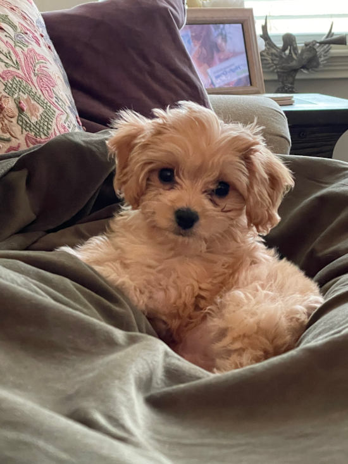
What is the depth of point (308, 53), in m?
1.186
